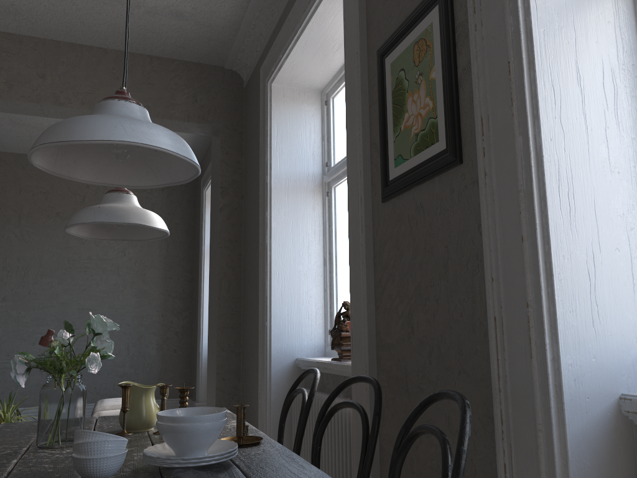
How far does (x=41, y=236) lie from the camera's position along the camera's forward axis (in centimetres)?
667

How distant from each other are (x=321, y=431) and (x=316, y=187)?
2182 millimetres

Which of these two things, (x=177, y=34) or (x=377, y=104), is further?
(x=177, y=34)

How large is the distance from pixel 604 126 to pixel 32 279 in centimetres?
680

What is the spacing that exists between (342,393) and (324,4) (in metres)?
2.07

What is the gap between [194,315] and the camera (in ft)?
23.5

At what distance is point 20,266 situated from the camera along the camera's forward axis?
6.54 m

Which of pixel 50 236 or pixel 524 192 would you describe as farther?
pixel 50 236

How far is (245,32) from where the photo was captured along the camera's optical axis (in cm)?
412

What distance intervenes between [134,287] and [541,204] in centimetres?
650

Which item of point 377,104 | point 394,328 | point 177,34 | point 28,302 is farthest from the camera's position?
point 28,302

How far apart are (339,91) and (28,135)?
4221mm

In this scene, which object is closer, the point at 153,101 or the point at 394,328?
the point at 394,328

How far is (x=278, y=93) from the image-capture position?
3824 millimetres

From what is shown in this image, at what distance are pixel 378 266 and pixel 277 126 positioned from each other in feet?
6.48

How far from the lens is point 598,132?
4.54 ft

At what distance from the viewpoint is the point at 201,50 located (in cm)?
439

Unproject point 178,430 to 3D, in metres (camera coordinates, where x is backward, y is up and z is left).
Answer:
(-1.36, -0.47, 0.40)

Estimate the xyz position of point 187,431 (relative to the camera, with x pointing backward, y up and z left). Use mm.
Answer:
(-1357, -474, 381)

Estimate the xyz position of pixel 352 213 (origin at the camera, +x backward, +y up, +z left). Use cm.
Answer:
(-230, 11, -4)

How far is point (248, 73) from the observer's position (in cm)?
454

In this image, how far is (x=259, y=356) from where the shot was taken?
3669 millimetres

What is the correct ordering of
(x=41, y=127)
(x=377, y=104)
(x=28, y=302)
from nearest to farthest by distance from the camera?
(x=377, y=104) → (x=41, y=127) → (x=28, y=302)
